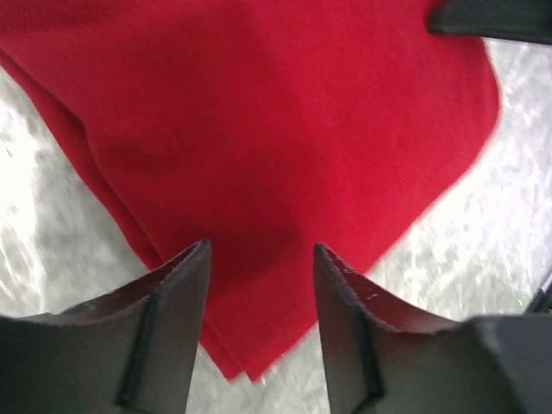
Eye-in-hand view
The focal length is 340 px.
- In this photo, does point 77,288 lie less than 30 cm from the point the shot was taken from?
- yep
- In this photo, does point 409,285 lie less than 57 cm from the point the shot was taken from?
- yep
- In this photo, does point 366,172 lie less than 52 cm from the point the shot was taken from?
- yep
- In this photo, does point 550,250 lie less than 70 cm from the point the shot was taken from?
- yep
- In this photo, does point 177,217 lie less than 33 cm from the point the shot was taken from?
- yep
- In this photo, does point 223,60 lie less than 10 cm from the point the shot was taken from?
- nope
